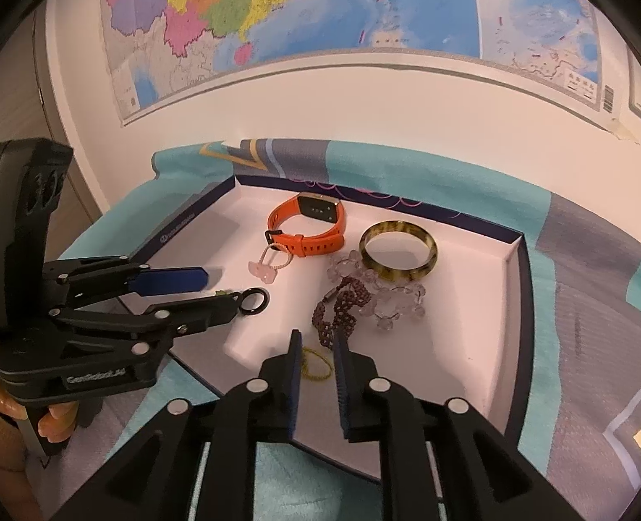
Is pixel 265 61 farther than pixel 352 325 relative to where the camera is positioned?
Yes

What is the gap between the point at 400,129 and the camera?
240 mm

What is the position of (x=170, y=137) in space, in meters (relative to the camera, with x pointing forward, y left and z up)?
(0.428, 0.310, 0.261)

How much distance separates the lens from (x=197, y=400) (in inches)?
5.05

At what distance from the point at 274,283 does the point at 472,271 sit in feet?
0.500

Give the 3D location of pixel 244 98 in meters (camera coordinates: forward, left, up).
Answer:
(0.300, 0.105, 0.230)

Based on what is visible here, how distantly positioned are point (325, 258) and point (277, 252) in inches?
1.64

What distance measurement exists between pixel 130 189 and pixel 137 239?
660 millimetres

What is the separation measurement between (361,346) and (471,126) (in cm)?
23.0

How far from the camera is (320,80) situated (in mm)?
242

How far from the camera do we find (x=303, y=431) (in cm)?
11.2

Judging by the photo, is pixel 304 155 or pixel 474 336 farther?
pixel 304 155

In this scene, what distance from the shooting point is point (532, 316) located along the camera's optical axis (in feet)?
0.353

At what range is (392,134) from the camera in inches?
9.82

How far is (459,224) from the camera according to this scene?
0.604ft

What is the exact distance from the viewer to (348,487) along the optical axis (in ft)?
0.290

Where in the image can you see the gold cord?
(315, 363)

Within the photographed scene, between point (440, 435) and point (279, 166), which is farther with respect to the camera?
point (279, 166)
